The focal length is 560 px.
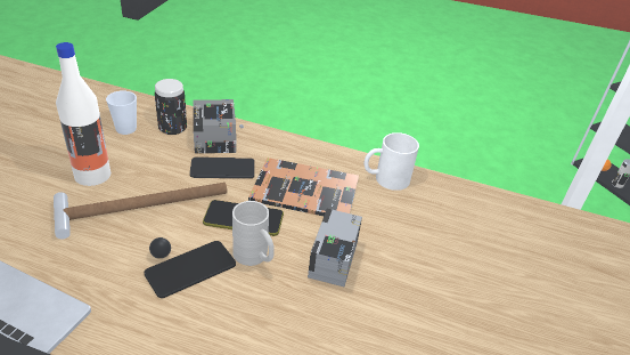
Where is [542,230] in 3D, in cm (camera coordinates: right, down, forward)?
(48.8, 11.3, 121.3)

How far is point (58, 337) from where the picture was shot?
0.890m

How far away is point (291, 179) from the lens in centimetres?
125.7

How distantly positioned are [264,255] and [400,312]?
268mm

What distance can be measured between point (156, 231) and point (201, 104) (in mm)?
361

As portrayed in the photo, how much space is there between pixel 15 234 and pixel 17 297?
0.173 meters

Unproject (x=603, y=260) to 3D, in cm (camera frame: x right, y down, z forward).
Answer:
(58.8, 17.0, 115.5)

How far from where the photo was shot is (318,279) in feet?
3.425

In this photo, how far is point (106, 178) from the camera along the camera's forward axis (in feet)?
3.986

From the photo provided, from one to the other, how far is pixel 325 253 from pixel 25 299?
0.516 metres

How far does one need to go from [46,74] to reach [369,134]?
5.395ft

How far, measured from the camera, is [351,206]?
1219mm

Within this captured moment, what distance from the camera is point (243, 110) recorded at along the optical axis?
2911 mm

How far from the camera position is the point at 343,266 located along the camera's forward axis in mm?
1007

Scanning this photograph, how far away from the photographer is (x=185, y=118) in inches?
53.67

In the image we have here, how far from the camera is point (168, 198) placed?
116.0cm

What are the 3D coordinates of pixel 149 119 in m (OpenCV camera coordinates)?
(-0.413, -0.145, 1.413)
